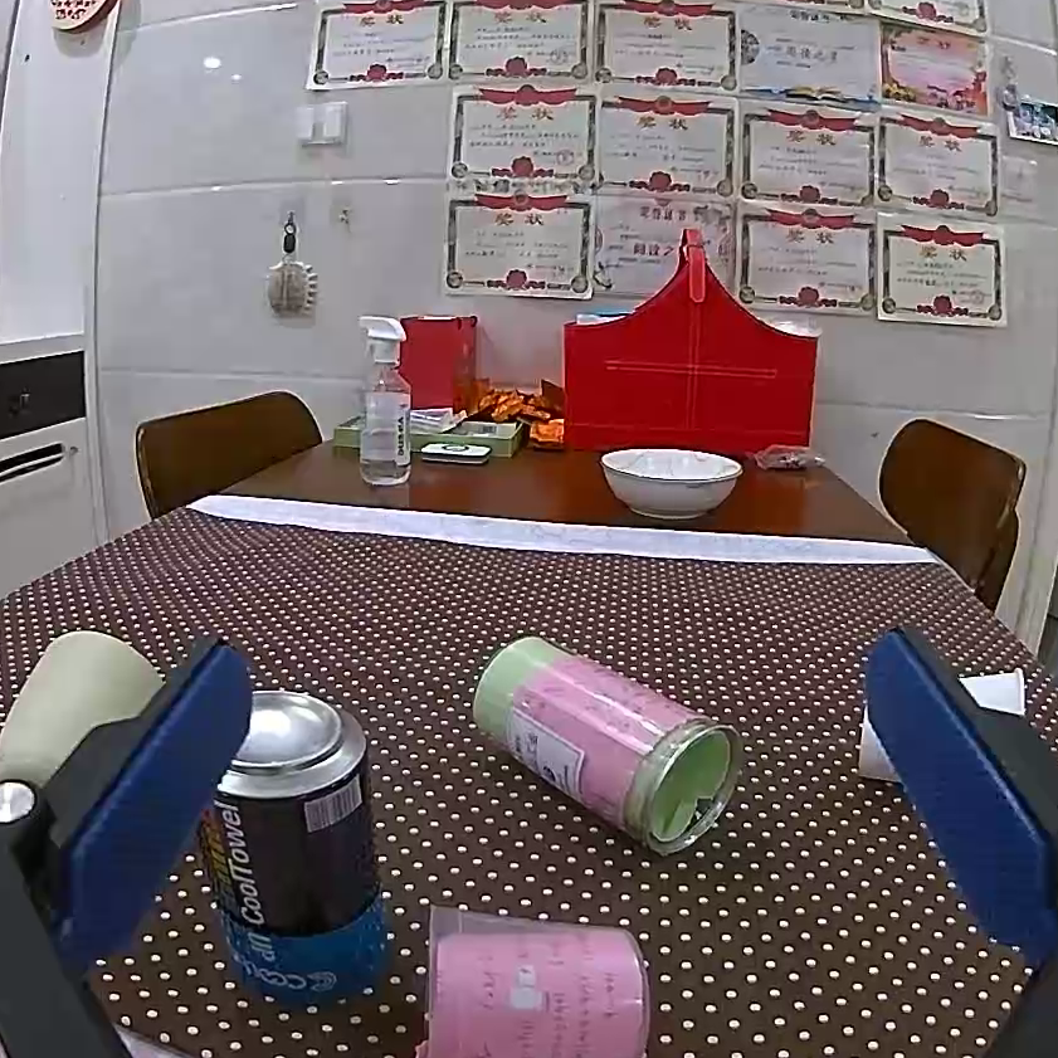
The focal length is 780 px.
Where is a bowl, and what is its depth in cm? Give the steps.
Location: (671, 482)
Opposite edges: (607, 482), (733, 489)
Apparent size = sqrt((733 - 607)^2 + (489 - 482)^2) = 126 px
Actual size: about 15.1 cm
Distance = focal length * actual size / apparent size = 780 * 15.1 / 126 = 93.5 cm
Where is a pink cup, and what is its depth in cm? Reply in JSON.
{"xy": [536, 1002], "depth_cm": 18.5}
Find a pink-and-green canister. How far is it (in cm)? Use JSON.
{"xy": [612, 744], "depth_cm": 33.6}
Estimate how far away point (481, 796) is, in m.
0.374
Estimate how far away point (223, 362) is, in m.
1.541
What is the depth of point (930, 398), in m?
1.431
